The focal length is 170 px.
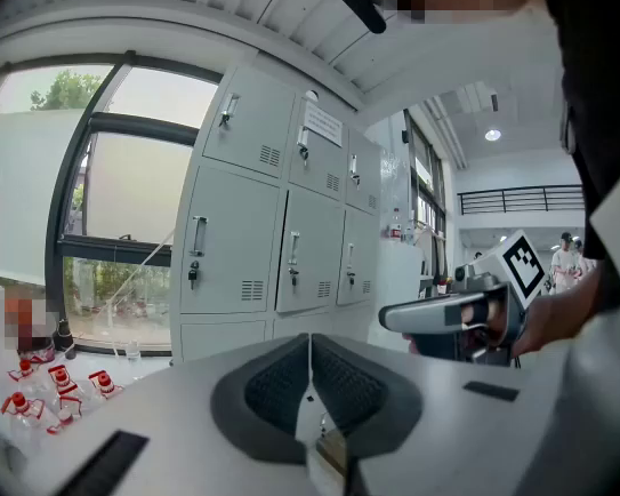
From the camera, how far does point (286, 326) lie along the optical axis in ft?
1.892

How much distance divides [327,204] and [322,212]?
44 mm

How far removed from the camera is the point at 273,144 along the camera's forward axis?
539 mm

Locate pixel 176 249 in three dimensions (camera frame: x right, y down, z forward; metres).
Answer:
(-0.349, 0.004, 0.383)

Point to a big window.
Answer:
(112,220)

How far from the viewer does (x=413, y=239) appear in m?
1.101

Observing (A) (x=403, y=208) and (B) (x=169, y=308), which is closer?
(B) (x=169, y=308)

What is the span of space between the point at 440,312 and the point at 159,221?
1.316 metres

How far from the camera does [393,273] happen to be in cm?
96.2

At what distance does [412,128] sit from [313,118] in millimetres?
4345

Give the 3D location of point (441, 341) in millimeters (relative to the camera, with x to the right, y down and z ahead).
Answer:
(143, 101, 147)

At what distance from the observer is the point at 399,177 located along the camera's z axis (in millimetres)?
1130

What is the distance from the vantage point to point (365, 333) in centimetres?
86.2

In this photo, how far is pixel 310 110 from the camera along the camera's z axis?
624 mm

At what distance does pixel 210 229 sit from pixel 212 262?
3.65 inches

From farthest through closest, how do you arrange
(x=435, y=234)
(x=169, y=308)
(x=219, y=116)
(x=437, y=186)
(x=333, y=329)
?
(x=437, y=186) → (x=435, y=234) → (x=333, y=329) → (x=219, y=116) → (x=169, y=308)

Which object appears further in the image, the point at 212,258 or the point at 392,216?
the point at 392,216

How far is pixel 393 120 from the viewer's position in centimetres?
198.4
